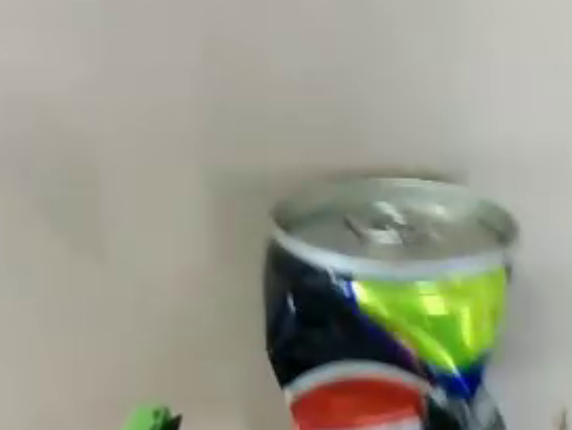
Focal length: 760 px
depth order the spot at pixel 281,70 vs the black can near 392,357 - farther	The spot at pixel 281,70.
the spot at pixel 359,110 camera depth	17.9 centimeters.
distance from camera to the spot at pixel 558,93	17.8 centimeters.
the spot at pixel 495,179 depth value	18.3 centimeters.
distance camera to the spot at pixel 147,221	18.6 centimeters.
